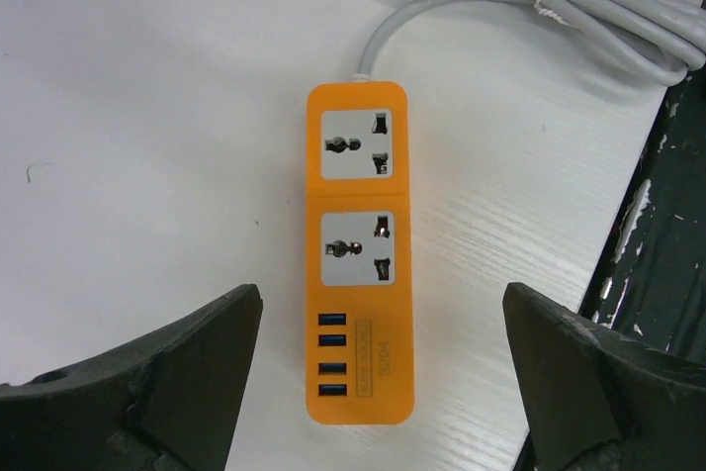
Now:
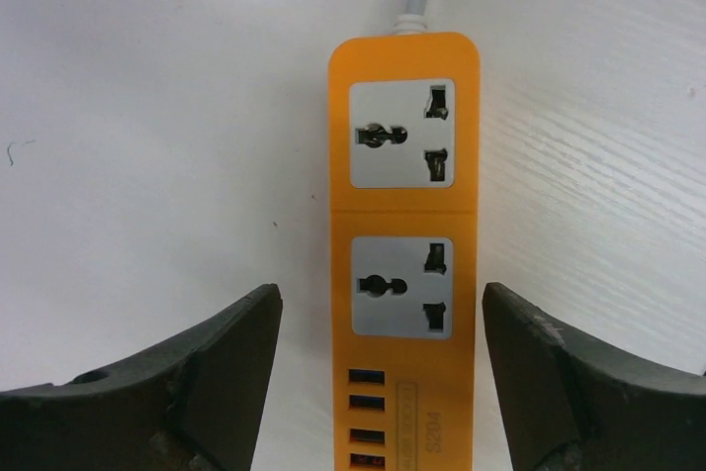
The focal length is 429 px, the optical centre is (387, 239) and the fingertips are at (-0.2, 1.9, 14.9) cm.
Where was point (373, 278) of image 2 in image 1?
[337, 243]
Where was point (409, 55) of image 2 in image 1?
[362, 94]
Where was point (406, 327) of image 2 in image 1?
[362, 277]
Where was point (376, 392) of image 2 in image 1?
[339, 330]
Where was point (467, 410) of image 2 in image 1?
[408, 338]
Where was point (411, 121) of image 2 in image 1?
[363, 135]
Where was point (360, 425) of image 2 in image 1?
[327, 360]
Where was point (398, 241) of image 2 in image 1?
[355, 215]
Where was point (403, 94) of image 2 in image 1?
[358, 118]
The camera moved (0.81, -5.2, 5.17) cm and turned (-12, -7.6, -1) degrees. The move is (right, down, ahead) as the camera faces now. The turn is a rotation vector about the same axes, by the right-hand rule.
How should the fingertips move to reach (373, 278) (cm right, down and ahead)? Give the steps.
Match in image 1: (337, 243)
Lens distortion: small
With the camera's turn undone = (337, 243) rotated by (12, 7.6, 1) degrees = (395, 152)
Shift in y = 152 − 278 = -126 px
Pixels from centre = 152 − 239 = -87 px
Depth = (focal length × move down − pixels from centre × move ahead) ÷ shift = (429 × (-5.2) − (-87) × 5.17) ÷ (-126) = (-2230.8 − (-449.79)) ÷ (-126) = -1781.01 ÷ (-126) = 14.1 cm
Right of the camera = (x − centre x) × depth ÷ focal length = (373 − 387) × 14.1 ÷ 429 = -0.5 cm
Down from the camera = (y − centre y) × depth ÷ focal length = (278 − 239) × 14.1 ÷ 429 = 1.3 cm
From the fingertips = (right, down, depth) − fingertips = (-0.5, 1.3, 14.1) − (-0.2, 1.9, 14.9) = (-0.3, -0.6, -0.8) cm
Would the fingertips close on that exact spot? yes
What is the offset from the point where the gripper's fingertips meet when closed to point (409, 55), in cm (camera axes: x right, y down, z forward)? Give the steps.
Match in image 1: (362, 94)
Lens distortion: small
With the camera's turn undone = (362, 94) rotated by (12, 7.6, 1) degrees = (423, -16)
Shift in y = -16 − 55 = -71 px
Pixels from centre = -16 − 239 = -255 px
Depth = (focal length × move down − pixels from centre × move ahead) ÷ shift = (429 × (-5.2) − (-255) × 5.17) ÷ (-71) = (-2230.8 − (-1318.35)) ÷ (-71) = -912.45 ÷ (-71) = 12.9 cm
Right of the camera = (x − centre x) × depth ÷ focal length = (409 − 387) × 12.9 ÷ 429 = 0.7 cm
Down from the camera = (y − centre y) × depth ÷ focal length = (55 − 239) × 12.9 ÷ 429 = -5.5 cm
From the fingertips = (right, down, depth) − fingertips = (0.7, -5.5, 12.9) − (-0.2, 1.9, 14.9) = (0.9, -7.4, -2.0) cm
Would the fingertips close on that exact spot? no
